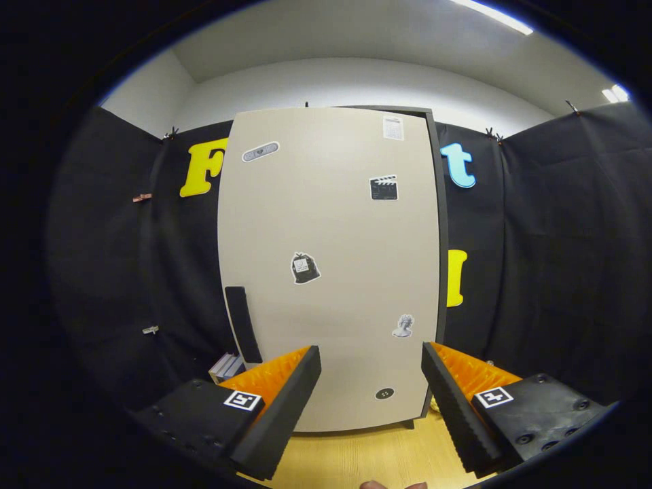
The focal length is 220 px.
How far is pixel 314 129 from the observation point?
10.74 inches

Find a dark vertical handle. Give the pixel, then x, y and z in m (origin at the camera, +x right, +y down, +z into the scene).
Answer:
(243, 324), at (-0.115, 0.118, 0.265)

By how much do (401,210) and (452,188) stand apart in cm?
66.5

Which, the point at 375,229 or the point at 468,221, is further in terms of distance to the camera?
the point at 468,221

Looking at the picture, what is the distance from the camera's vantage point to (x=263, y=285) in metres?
0.27

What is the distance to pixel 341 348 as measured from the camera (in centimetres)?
28.4

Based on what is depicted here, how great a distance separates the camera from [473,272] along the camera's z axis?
78.0cm

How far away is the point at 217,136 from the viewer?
74.8cm

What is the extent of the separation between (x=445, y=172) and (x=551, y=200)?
47.0cm

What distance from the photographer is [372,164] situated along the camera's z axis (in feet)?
0.93

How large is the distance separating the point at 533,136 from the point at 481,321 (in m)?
1.02

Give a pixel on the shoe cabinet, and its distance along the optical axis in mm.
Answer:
[331, 272], 280 mm

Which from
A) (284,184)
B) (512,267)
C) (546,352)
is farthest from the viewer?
(512,267)

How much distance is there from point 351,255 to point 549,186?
2.926ft

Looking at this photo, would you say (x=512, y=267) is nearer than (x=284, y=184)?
No

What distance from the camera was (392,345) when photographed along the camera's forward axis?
0.957 feet

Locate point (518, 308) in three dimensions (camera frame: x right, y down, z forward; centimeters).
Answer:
(81.9, 31.8, 66.0)

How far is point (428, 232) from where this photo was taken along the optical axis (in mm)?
293

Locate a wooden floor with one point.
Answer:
[365,455]

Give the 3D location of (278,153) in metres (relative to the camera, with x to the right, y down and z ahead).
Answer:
(-0.068, -0.138, 0.270)
